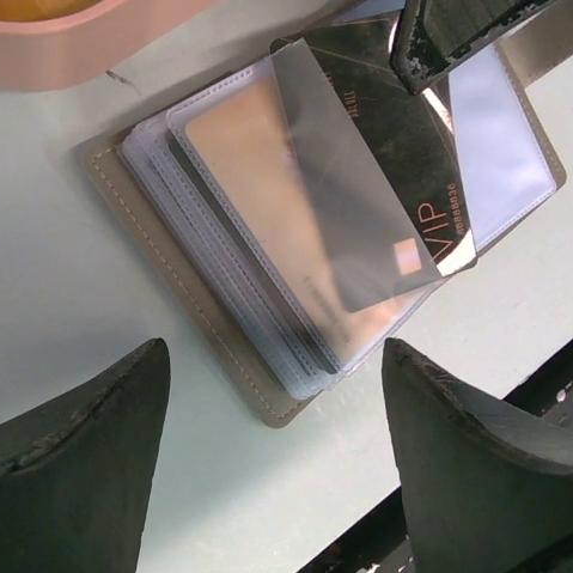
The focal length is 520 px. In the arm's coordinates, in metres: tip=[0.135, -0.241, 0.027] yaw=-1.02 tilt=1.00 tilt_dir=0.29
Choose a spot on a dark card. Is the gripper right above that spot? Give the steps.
Dark card: at (418, 180)
Going straight down, the gripper lands at: (264, 349)
Error right in the picture ≈ 0.050 m
Error up in the picture ≈ 0.054 m
Picture right, in the arm's axes = (cos(yaw), sin(yaw)) = (cos(-1.02), sin(-1.02)) = (0.523, -0.852)
Picture up, in the arm's axes = (-sin(yaw), cos(yaw)) = (0.852, 0.523)
Move = error right × picture right + error up × picture up = 0.050 × (0.523, -0.852) + 0.054 × (0.852, 0.523) = (0.072, -0.014) m
Target = tip + move = (0.135, -0.241) + (0.072, -0.014) = (0.207, -0.255) m
Distance to move = √(0.072² + (-0.014)²) = 0.073 m
Lined up (within 0.02 m)? 0.073 ≥ 0.02, so no
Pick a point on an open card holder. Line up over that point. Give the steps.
Open card holder: at (178, 288)
Going straight down, the gripper lands at: (264, 349)
Error right in the picture ≈ -0.024 m
Error up in the picture ≈ 0.018 m
Picture right, in the arm's axes = (cos(yaw), sin(yaw)) = (cos(-1.02), sin(-1.02)) = (0.523, -0.852)
Picture up, in the arm's axes = (-sin(yaw), cos(yaw)) = (0.852, 0.523)
Move = error right × picture right + error up × picture up = -0.024 × (0.523, -0.852) + 0.018 × (0.852, 0.523) = (0.003, 0.030) m
Target = tip + move = (0.135, -0.241) + (0.003, 0.030) = (0.138, -0.211) m
Distance to move = √(0.003² + 0.030²) = 0.030 m
Lined up already (within 0.02 m)? 0.030 ≥ 0.02, so no
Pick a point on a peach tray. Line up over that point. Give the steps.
Peach tray: at (34, 54)
Going straight down, the gripper lands at: (264, 349)
Error right in the picture ≈ -0.064 m
Error up in the picture ≈ 0.070 m
Picture right, in the arm's axes = (cos(yaw), sin(yaw)) = (cos(-1.02), sin(-1.02)) = (0.523, -0.852)
Picture up, in the arm's axes = (-sin(yaw), cos(yaw)) = (0.852, 0.523)
Move = error right × picture right + error up × picture up = -0.064 × (0.523, -0.852) + 0.070 × (0.852, 0.523) = (0.026, 0.091) m
Target = tip + move = (0.135, -0.241) + (0.026, 0.091) = (0.161, -0.150) m
Distance to move = √(0.026² + 0.091²) = 0.095 m
Lined up already (within 0.02 m)? 0.095 ≥ 0.02, so no
